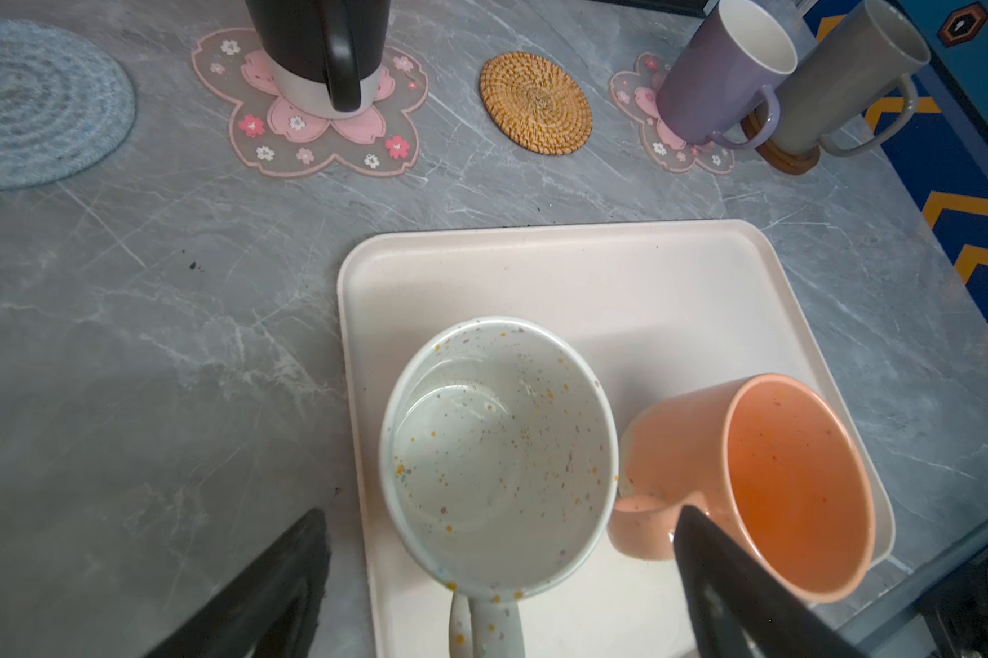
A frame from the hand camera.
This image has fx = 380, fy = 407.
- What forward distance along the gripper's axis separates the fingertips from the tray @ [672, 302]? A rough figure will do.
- 22 cm
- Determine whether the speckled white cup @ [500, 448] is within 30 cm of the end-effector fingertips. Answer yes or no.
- yes
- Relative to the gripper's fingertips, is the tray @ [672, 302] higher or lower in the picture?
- higher
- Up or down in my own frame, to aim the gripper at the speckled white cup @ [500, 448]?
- down
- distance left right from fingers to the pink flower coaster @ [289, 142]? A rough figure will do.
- left 14 cm
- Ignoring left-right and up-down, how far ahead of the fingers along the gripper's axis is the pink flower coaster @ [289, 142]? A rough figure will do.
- 21 cm
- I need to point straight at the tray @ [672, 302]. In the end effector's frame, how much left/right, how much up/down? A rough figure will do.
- right 14 cm, then down 4 cm
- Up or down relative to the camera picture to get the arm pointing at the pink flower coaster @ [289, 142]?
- up
